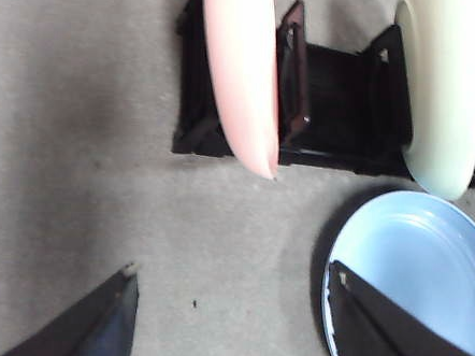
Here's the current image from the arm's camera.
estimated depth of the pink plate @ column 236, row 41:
24.7 centimetres.
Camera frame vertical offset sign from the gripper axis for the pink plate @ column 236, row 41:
Up.
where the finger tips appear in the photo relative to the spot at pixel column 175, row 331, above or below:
Above.
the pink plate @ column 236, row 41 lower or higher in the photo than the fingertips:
Higher.
